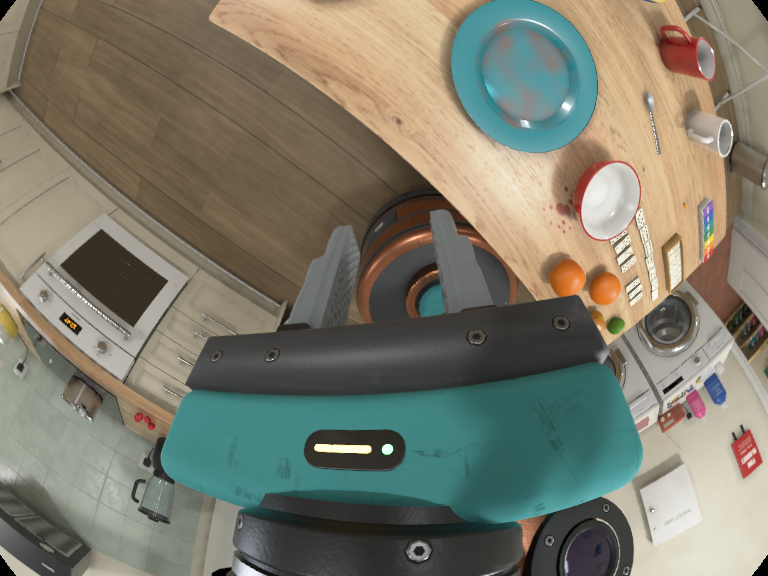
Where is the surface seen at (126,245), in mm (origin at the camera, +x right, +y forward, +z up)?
(-1160, 884, 192)

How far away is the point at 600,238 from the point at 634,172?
135mm

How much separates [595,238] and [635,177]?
0.445 feet

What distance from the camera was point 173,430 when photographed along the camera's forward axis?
0.170 ft

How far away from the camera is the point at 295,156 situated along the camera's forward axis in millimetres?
1047

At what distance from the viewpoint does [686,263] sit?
474 millimetres

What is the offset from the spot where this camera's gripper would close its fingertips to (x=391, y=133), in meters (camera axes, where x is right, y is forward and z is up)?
(0.006, 0.205, 0.187)

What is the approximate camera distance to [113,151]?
35.00 inches

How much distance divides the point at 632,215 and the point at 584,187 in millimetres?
143

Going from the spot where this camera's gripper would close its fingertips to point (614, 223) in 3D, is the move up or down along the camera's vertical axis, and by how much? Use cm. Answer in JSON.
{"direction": "up", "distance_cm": 8.9}

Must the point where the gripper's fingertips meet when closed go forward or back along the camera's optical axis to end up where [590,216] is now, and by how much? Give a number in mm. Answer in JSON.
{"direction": "forward", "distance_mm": 255}

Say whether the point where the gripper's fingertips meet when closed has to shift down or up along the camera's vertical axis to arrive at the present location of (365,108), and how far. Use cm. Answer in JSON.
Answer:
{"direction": "up", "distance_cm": 21.6}

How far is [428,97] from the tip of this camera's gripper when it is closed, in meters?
0.292

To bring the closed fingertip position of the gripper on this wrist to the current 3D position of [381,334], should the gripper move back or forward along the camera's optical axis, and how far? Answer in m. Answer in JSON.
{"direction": "back", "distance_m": 0.084}

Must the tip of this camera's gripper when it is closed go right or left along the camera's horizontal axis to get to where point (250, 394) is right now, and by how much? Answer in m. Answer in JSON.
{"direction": "left", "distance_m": 0.038}

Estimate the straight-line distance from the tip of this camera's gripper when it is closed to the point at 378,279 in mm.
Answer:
750

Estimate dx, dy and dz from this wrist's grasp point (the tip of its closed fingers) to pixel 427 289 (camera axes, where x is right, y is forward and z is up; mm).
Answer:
(129, 713, -34)

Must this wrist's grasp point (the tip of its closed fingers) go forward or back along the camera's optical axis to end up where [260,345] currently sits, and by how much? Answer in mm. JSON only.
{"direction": "back", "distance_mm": 78}

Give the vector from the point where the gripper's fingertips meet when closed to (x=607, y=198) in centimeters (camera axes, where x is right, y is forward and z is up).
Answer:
(40.6, 23.6, 13.5)

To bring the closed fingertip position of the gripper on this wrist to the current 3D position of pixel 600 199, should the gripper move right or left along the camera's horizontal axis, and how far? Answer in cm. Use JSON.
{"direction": "right", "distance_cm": 39.1}
